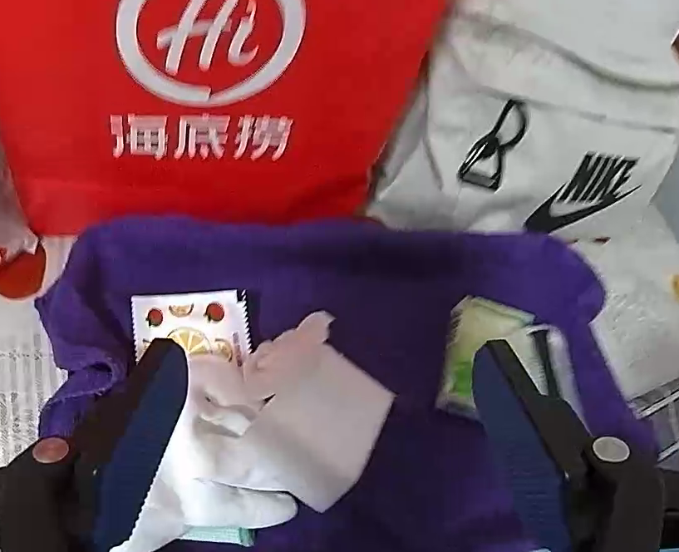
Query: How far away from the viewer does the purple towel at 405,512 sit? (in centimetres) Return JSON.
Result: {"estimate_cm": 25.9}
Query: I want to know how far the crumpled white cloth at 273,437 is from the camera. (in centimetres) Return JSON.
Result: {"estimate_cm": 20.7}
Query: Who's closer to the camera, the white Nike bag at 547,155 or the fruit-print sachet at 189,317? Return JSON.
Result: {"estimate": "fruit-print sachet"}
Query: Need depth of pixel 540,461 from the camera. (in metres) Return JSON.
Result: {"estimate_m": 0.079}
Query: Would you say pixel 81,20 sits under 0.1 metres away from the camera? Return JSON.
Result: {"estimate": false}
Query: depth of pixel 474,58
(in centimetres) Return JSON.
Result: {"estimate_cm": 29.3}
